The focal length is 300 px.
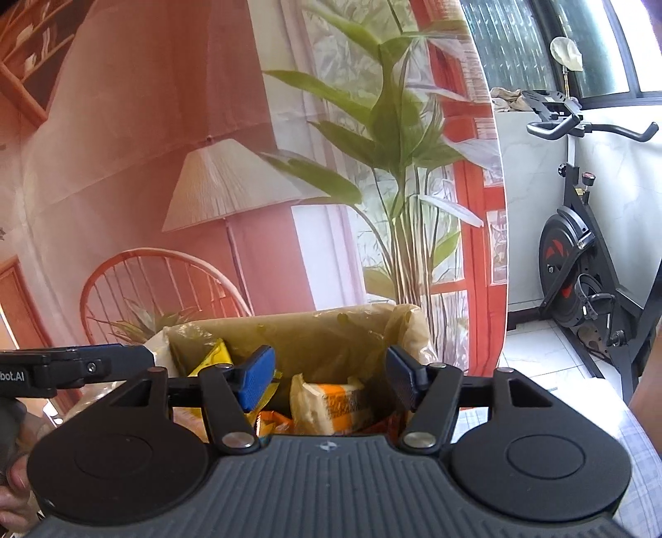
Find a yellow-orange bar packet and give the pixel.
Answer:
(331,401)

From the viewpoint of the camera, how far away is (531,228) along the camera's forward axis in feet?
4.382

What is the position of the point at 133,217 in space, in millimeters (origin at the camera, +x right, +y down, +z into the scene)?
(-341, -98, 463)

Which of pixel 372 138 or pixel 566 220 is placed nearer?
pixel 372 138

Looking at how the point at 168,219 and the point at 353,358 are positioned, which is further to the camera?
the point at 168,219

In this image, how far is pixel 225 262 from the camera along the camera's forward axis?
0.506 m

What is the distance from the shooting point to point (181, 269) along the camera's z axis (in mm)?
501

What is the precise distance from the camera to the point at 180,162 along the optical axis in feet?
1.452

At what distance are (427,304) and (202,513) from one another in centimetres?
55.6

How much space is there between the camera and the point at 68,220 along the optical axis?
447 mm

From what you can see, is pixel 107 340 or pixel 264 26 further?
pixel 107 340

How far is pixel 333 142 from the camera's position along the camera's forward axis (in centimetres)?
46.2

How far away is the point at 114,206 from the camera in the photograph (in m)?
0.452

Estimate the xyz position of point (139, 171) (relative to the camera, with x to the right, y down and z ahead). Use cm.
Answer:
(-32.1, -17.4, 43.9)

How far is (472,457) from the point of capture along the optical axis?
0.048 metres

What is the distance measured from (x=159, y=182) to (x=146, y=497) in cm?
52.0

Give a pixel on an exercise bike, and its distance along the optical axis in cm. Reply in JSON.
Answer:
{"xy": [587, 257], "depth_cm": 87.9}

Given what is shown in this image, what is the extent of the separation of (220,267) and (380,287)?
281 millimetres

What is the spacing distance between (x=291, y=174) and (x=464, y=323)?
1.391 ft
